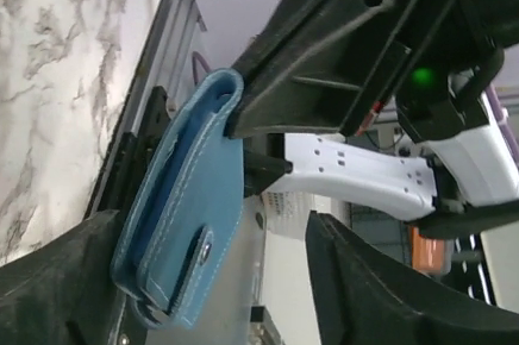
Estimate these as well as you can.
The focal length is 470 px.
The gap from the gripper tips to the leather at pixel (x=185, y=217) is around 1 centimetre.
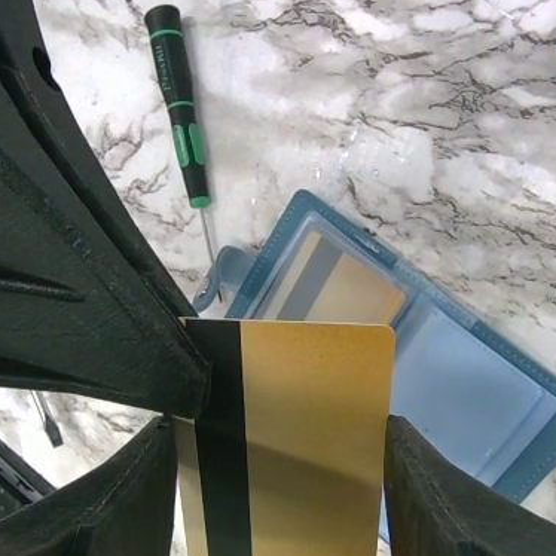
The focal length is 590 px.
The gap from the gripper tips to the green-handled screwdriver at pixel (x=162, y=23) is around 24 centimetres.
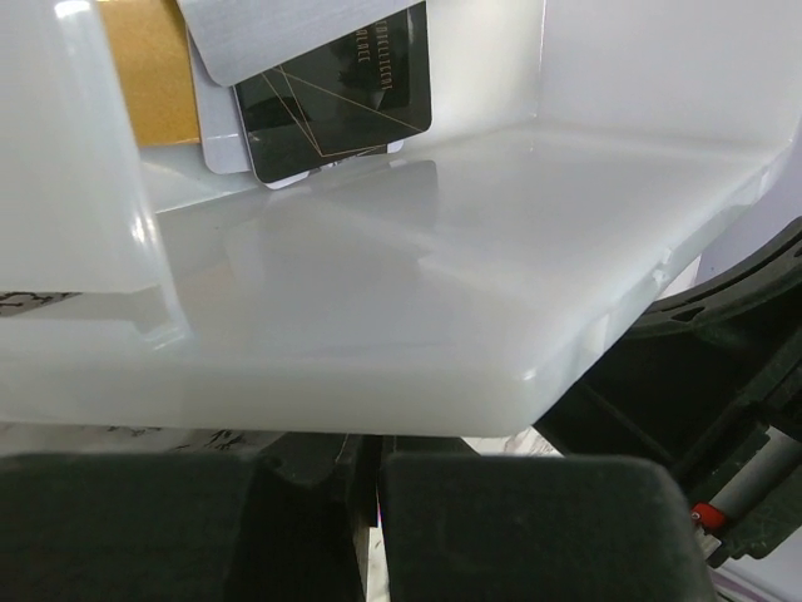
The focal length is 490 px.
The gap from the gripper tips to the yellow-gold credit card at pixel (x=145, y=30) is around 10 centimetres.
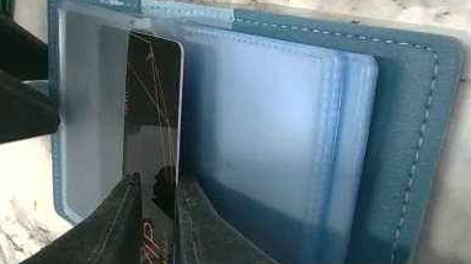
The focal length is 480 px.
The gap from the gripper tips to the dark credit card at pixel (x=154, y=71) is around 4 centimetres.
